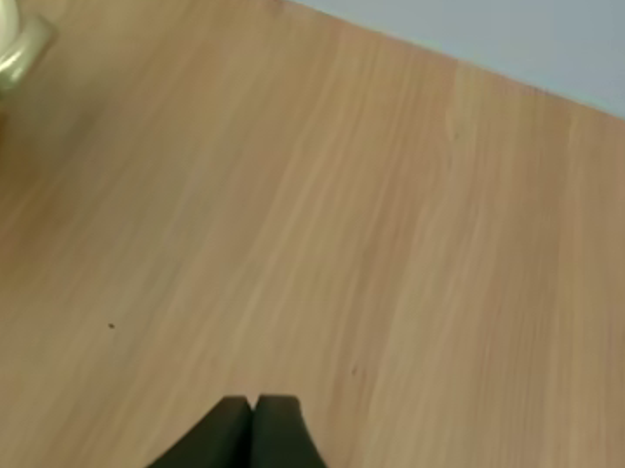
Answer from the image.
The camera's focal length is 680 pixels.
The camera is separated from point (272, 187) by 36.9 centimeters.
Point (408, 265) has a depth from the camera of 35.4 centimeters.
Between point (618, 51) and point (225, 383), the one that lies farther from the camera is point (618, 51).
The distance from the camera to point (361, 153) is 39.4 centimeters.
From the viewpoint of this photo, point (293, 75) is 42.3 centimeters away.
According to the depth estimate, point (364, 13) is 45.8 centimeters from the camera.
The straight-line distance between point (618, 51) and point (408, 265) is 20.9 centimeters.
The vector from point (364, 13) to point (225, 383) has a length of 27.9 centimeters.
